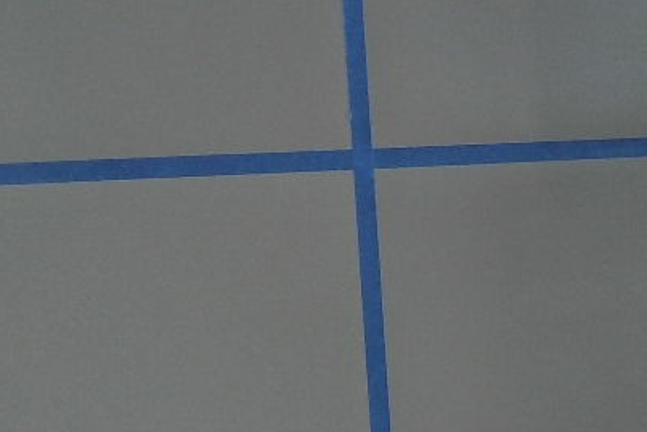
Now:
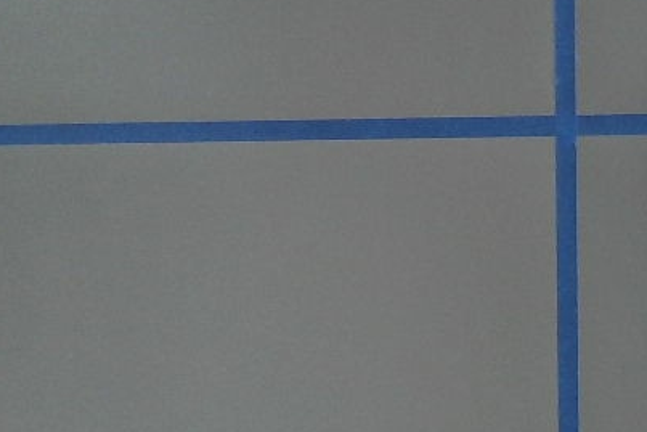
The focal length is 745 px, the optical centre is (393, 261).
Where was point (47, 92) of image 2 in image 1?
out of view
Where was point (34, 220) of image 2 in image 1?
out of view
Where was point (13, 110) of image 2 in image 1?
out of view
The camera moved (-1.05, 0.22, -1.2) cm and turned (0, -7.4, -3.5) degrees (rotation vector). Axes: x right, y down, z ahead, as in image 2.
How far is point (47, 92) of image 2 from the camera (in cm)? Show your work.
Same point in image 1: out of view, so can't triangulate
Estimated depth ≈ 37.9 cm
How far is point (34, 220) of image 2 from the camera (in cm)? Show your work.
Same point in image 1: out of view, so can't triangulate
Estimated depth ≈ 37.9 cm
